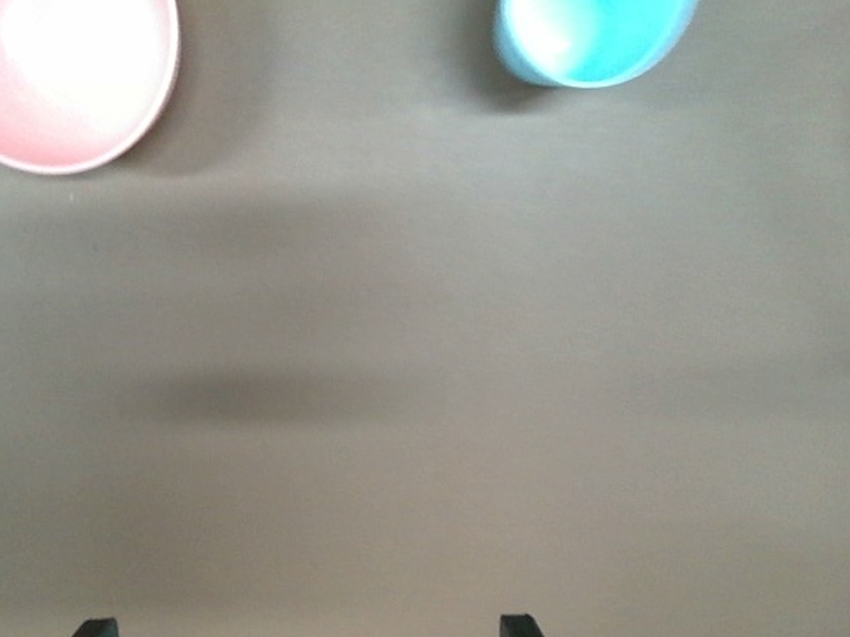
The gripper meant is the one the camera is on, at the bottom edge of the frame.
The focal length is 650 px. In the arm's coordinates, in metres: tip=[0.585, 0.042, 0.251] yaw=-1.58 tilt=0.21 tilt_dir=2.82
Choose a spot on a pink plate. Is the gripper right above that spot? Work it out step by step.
Pink plate: at (49, 79)
Spot straight below the gripper: (359, 359)
Error right in the picture ≈ -0.171 m
Error up in the picture ≈ 0.163 m
Picture right, in the arm's axes = (cos(yaw), sin(yaw)) = (cos(-1.58), sin(-1.58)) = (-0.009, -1.000)
Picture up, in the arm's axes = (-sin(yaw), cos(yaw)) = (1.000, -0.009)
Move = error right × picture right + error up × picture up = -0.171 × (-0.009, -1.000) + 0.163 × (1.000, -0.009) = (0.165, 0.170) m
New position = tip + move = (0.585, 0.042) + (0.165, 0.170) = (0.750, 0.212) m
Distance to move = √(0.165² + 0.170²) = 0.237 m
Lined up (within 0.02 m)? 0.237 ≥ 0.02, so no
